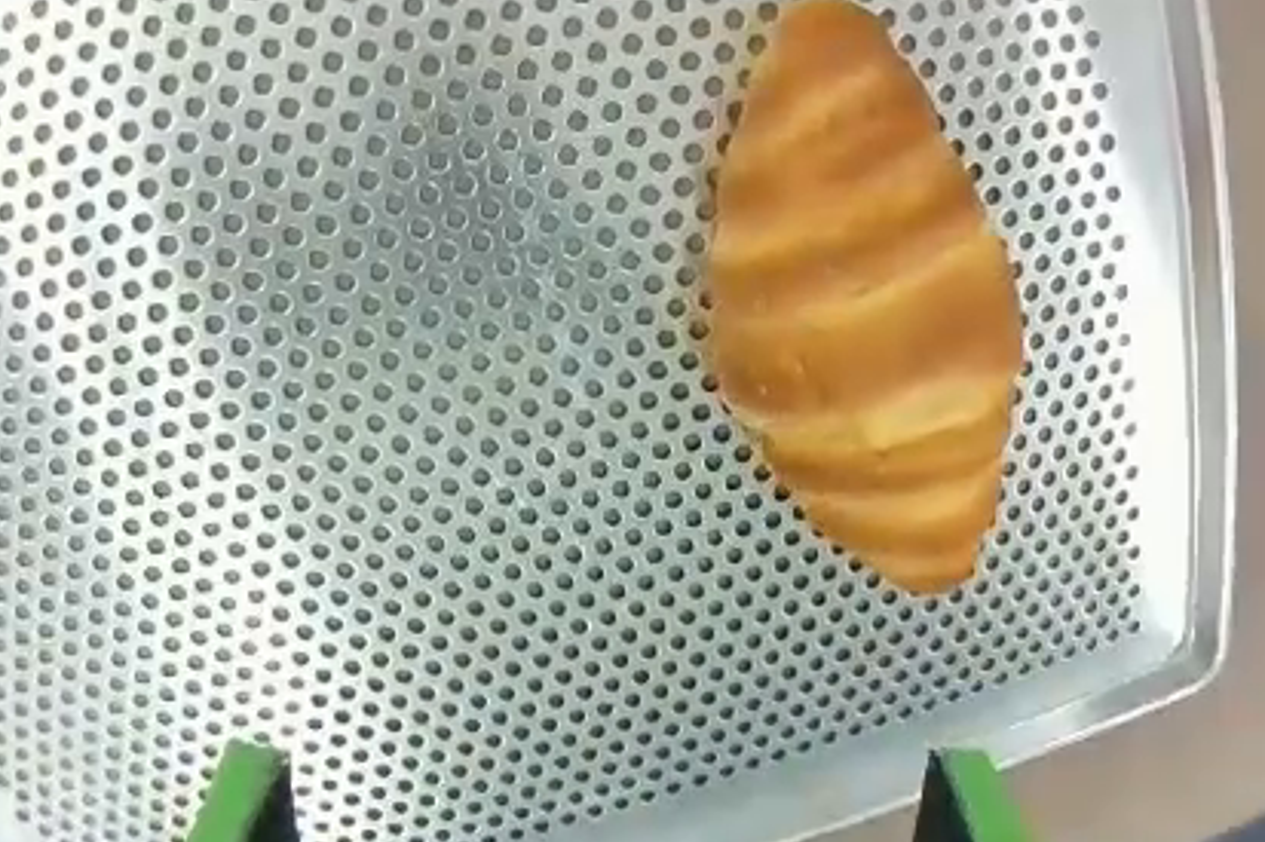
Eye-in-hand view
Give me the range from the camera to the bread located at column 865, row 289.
22.3 centimeters
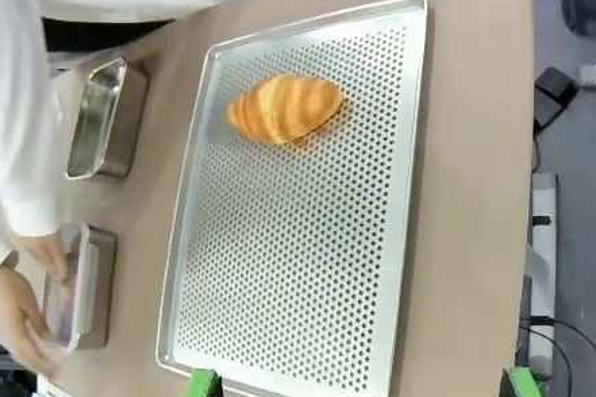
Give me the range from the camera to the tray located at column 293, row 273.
47.5 centimeters
